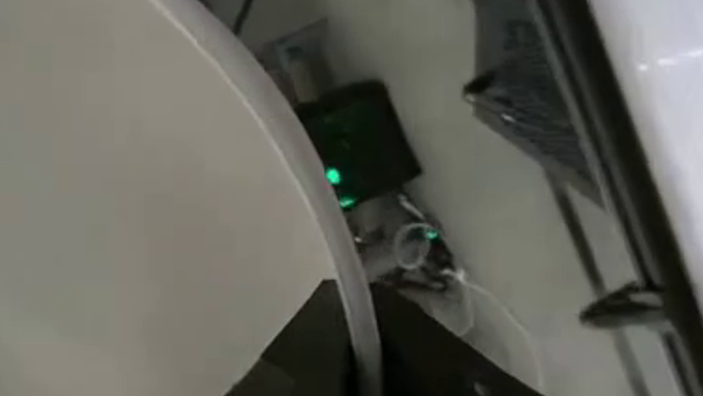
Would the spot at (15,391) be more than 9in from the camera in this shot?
Nope.
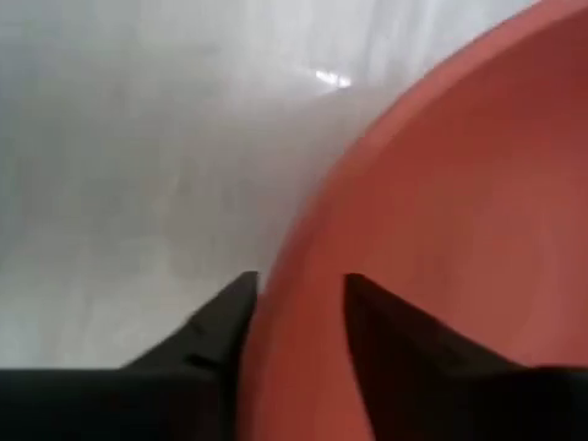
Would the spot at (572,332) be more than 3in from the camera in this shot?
Yep.
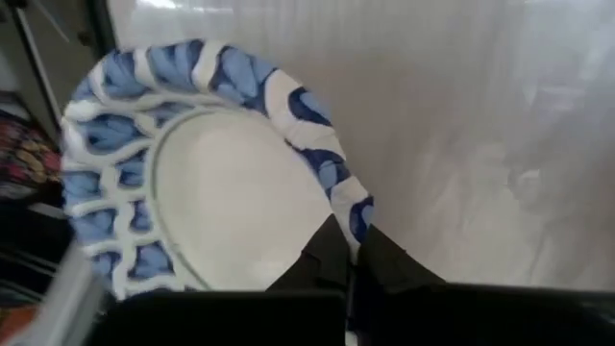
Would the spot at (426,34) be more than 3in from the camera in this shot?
Yep.
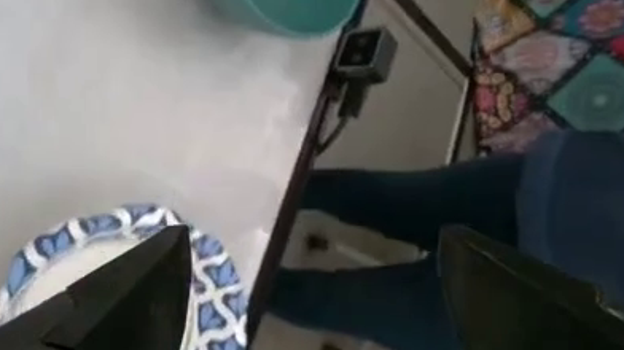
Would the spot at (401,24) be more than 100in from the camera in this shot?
Nope.
